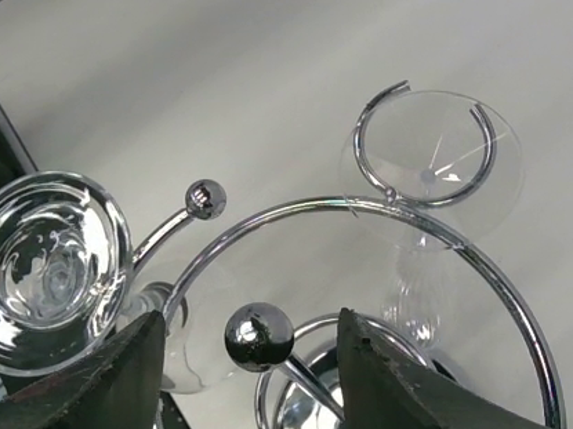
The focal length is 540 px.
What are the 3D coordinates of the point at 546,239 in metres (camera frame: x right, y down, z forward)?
(0.191, 0.019, 0.405)

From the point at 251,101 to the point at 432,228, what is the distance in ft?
1.154

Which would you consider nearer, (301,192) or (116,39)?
(301,192)

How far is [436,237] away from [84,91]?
468 mm

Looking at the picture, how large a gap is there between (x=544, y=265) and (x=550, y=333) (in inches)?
1.96

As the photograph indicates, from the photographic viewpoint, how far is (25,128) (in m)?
0.546

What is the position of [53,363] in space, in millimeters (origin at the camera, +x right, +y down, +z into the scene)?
(-76, 48, 169)

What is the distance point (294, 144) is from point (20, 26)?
366mm

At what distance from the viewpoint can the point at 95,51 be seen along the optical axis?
1.867 ft

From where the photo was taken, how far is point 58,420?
7.3 cm

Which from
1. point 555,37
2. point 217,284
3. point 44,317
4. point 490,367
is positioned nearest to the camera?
point 44,317

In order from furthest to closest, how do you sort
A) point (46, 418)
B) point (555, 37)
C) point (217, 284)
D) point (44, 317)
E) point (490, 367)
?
1. point (555, 37)
2. point (217, 284)
3. point (490, 367)
4. point (44, 317)
5. point (46, 418)

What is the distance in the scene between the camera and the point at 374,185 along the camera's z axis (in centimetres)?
19.2

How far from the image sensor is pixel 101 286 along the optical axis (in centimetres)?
17.5

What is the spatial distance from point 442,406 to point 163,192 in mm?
426

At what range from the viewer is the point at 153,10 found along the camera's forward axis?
1.890ft

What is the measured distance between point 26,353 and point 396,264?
0.985ft

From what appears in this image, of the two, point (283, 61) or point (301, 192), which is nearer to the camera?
point (301, 192)

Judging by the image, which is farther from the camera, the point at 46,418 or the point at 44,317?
the point at 44,317

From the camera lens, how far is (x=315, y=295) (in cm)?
42.0

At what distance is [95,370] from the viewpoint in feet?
0.315

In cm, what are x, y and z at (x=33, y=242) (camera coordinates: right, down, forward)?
(-8.7, 0.9, 18.2)

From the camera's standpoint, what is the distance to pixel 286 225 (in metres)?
0.448
